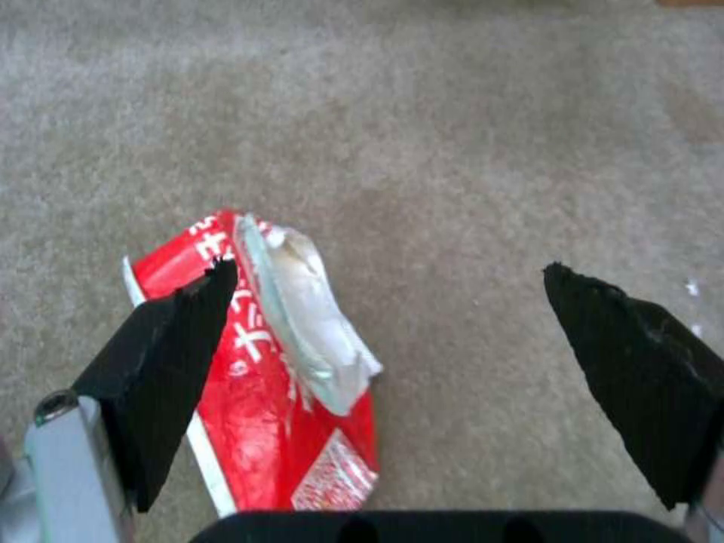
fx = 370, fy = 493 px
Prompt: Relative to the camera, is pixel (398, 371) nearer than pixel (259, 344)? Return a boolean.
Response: False

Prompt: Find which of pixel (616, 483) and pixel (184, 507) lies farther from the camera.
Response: Pixel (616, 483)

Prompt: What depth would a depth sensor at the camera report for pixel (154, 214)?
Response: About 0.240 meters

